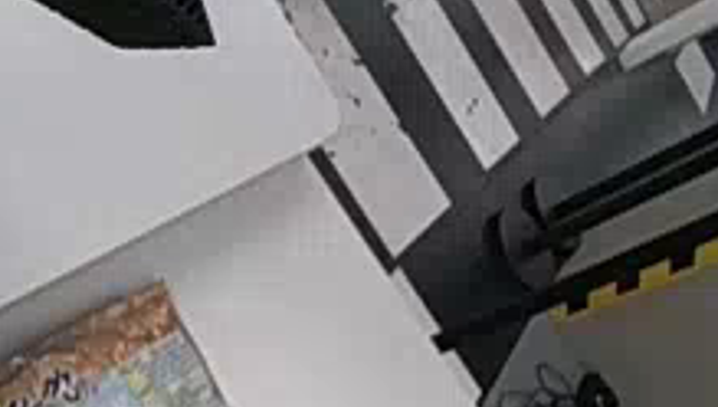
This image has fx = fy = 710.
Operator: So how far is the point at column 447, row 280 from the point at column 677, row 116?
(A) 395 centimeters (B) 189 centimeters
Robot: (A)
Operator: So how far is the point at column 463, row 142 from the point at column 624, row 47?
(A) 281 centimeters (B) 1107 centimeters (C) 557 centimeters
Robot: (A)
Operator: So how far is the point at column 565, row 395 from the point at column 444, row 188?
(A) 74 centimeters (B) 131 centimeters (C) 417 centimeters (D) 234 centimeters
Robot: (A)
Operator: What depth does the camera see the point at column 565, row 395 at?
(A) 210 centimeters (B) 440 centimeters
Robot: (A)
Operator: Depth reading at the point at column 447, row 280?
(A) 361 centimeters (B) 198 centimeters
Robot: (B)
